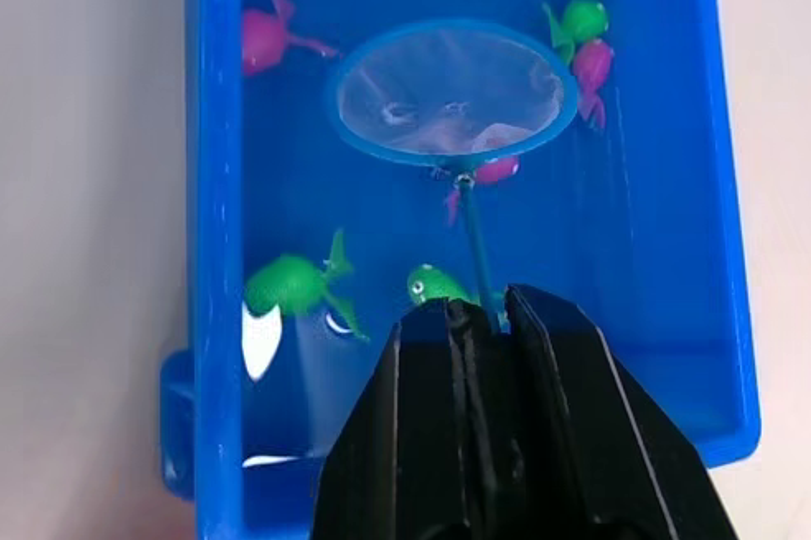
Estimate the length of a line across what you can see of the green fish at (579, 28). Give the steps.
Actual size: about 2.4 cm
Edges: (551, 35), (609, 22)
Size in pixels = sqrt((609 - 551)^2 + (35 - 22)^2) = 59 px
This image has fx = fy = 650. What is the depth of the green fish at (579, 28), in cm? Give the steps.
Distance = focal length * actual size / size in pixels = 650 * 2.4 / 59 = 26.4 cm
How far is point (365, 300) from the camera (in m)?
0.213
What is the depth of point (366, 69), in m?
0.185
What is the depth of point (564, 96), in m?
0.207
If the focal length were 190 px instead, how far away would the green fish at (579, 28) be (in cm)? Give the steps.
Distance = focal length * actual size / size in pixels = 190 * 2.4 / 59 = 7.7 cm
